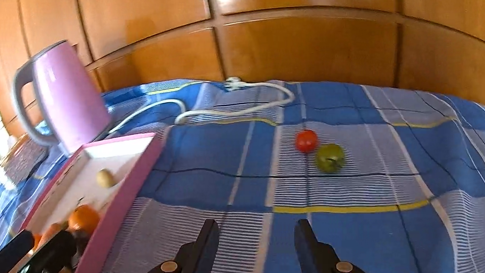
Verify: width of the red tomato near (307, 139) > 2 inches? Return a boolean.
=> false
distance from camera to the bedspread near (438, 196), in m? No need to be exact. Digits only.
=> 0.17
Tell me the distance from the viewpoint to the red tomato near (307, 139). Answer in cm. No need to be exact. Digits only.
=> 26
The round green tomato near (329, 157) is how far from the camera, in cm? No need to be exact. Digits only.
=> 22
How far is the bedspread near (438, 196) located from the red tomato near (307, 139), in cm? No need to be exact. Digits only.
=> 17
